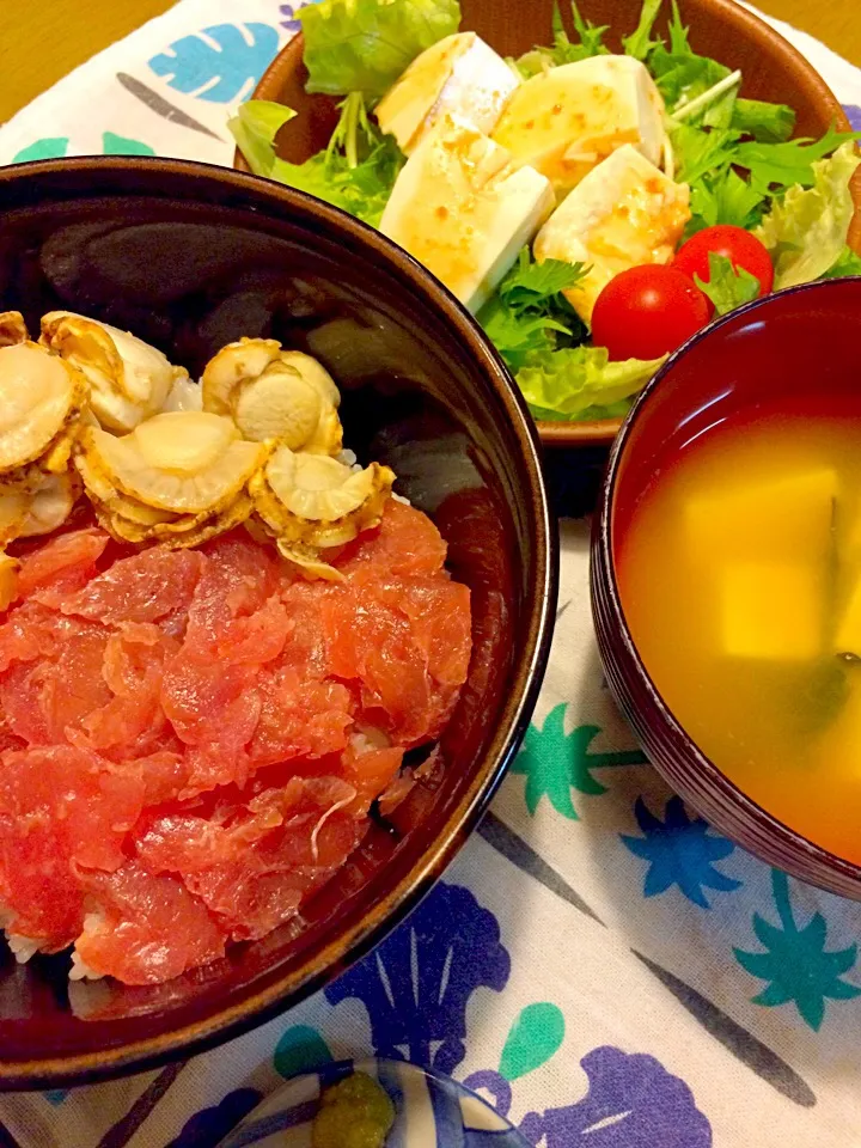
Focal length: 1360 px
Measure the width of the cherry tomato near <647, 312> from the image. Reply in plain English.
Looks like 3 cm.

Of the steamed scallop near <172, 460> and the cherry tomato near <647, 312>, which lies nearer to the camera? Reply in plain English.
the steamed scallop

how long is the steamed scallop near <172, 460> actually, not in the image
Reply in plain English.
It comes to about 4 cm.

